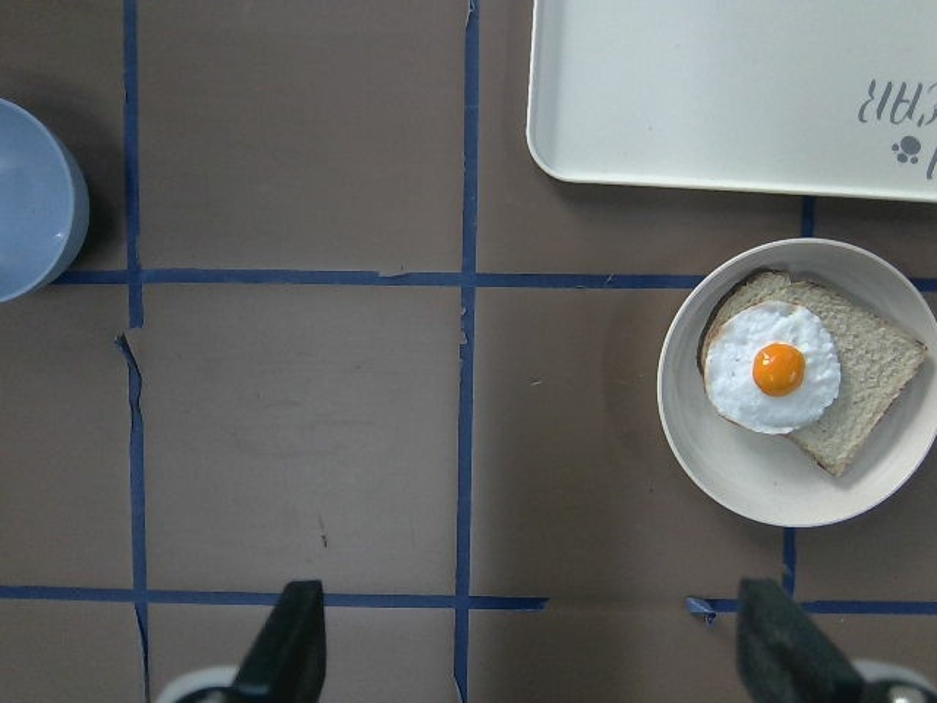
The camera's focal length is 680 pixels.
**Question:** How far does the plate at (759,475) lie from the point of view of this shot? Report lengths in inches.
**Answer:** Roughly 19.3 inches from the viewpoint.

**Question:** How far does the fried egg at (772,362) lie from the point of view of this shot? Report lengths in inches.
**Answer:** Roughly 17.9 inches from the viewpoint.

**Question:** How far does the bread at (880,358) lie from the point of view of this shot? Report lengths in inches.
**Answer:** Roughly 18.3 inches from the viewpoint.

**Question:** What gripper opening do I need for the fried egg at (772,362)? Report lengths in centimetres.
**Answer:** 9.0 centimetres wide.

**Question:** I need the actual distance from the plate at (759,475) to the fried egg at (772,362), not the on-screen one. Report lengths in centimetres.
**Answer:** Roughly 8.9 centimetres.

